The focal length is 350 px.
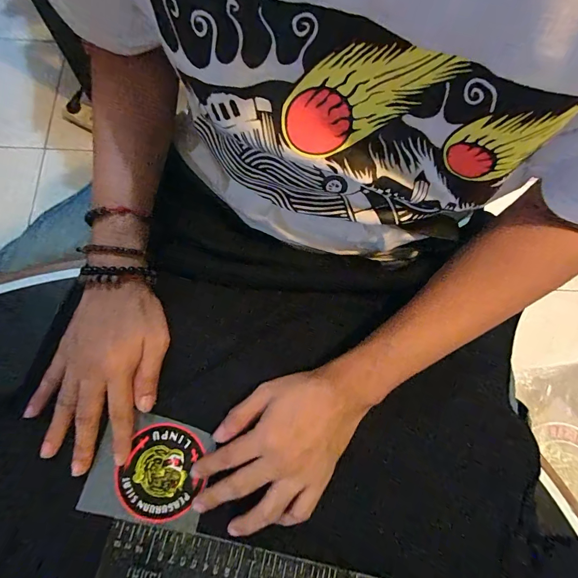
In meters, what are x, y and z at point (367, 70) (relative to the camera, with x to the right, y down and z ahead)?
(0.049, -0.136, 0.215)

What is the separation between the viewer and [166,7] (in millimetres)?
208

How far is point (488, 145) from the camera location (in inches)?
8.27

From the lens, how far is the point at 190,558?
1.039 feet

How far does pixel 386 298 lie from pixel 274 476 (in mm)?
206

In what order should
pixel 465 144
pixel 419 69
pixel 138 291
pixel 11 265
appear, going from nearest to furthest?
1. pixel 419 69
2. pixel 465 144
3. pixel 138 291
4. pixel 11 265

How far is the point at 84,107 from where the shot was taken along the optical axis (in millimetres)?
1006

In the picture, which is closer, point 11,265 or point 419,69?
point 419,69

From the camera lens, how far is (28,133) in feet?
4.090

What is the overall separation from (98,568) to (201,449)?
0.126 m

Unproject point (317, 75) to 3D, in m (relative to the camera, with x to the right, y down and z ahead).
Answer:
(0.019, -0.141, 0.227)

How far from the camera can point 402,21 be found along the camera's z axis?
17.7cm

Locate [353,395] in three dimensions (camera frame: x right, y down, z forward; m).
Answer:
(0.058, 0.096, 0.320)

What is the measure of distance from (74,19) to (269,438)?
1.330ft

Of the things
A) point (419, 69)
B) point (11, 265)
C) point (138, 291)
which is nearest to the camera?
point (419, 69)

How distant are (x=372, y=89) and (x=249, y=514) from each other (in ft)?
1.147

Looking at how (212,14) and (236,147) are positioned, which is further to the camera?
(236,147)

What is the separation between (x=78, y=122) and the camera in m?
1.028

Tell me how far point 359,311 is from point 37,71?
1303 mm

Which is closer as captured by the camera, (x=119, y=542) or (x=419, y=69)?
(x=419, y=69)

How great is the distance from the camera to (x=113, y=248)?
32.5cm

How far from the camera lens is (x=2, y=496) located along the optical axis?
32.0cm
